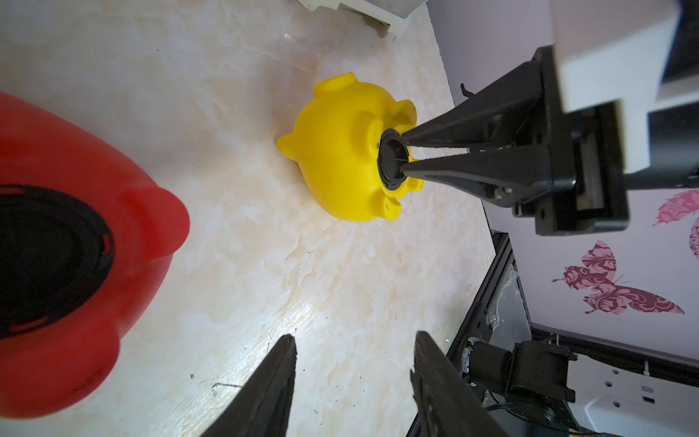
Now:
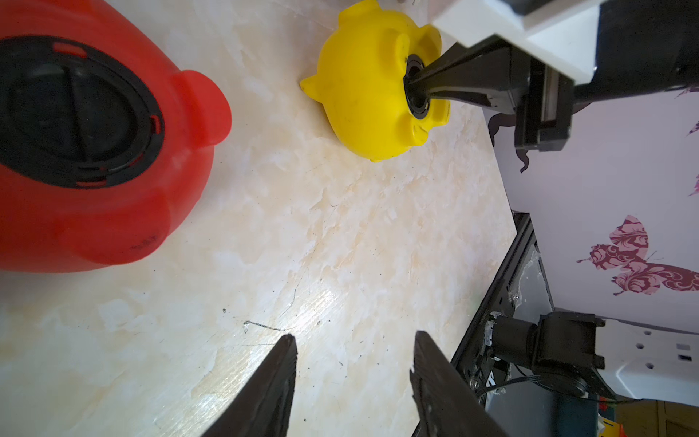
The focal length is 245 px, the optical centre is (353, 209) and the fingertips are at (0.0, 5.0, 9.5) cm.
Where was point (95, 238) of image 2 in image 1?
[33, 386]
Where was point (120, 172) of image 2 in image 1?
[62, 304]
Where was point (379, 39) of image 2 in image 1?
[352, 123]
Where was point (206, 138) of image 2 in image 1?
[161, 250]
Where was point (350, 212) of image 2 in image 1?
[327, 256]
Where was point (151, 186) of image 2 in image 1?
[98, 311]
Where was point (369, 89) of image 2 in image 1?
[342, 168]
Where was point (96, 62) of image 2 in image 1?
[36, 197]
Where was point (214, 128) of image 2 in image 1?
[170, 239]
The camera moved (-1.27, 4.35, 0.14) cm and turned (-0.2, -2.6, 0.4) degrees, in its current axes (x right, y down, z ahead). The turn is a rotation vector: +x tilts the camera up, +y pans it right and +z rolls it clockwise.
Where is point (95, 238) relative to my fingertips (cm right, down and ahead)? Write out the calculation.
Match in image 1: (33, 386)
Lens distortion: small
With the camera's turn undone = (33, 386) rotated by (0.2, 2.6, -0.4) degrees = (63, 377)
Disparity in y = 377 − 238 = 139 px
Pixels from centre = 377 − 209 = 168 px
Depth = (focal length × move down − pixels from centre × move ahead) ÷ disparity = (245 × 4.35 − 168 × 0.14) ÷ 139 = (1065.75 − 23.52) ÷ 139 = 1042.23 ÷ 139 = 7.5 cm
Right of the camera = (x − centre x) × depth ÷ focal length = (95 − 353) × 7.5 ÷ 245 = -7.9 cm
Down from the camera = (y − centre y) × depth ÷ focal length = (238 − 209) × 7.5 ÷ 245 = 0.9 cm
Offset = (right, down, depth) − fingertips = (-7.9, 0.9, 7.5) − (0.0, 5.0, 9.5) = (-7.9, -4.1, -2.0) cm
Between the fingers? no
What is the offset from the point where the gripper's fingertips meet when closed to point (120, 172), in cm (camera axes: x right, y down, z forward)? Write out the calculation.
Match in image 1: (62, 304)
Lens distortion: small
With the camera's turn undone = (62, 304) rotated by (0.2, 2.6, -0.4) degrees = (88, 300)
Disparity in y = 300 − 172 = 128 px
Pixels from centre = 300 − 209 = 91 px
Depth = (focal length × move down − pixels from centre × move ahead) ÷ disparity = (245 × 4.35 − 91 × 0.14) ÷ 128 = (1065.75 − 12.74) ÷ 128 = 1053.01 ÷ 128 = 8.2 cm
Right of the camera = (x − centre x) × depth ÷ focal length = (120 − 353) × 8.2 ÷ 245 = -7.8 cm
Down from the camera = (y − centre y) × depth ÷ focal length = (172 − 209) × 8.2 ÷ 245 = -1.2 cm
Offset = (right, down, depth) − fingertips = (-7.8, -1.2, 8.2) − (0.0, 5.0, 9.5) = (-7.8, -6.2, -1.3) cm
Between the fingers? no
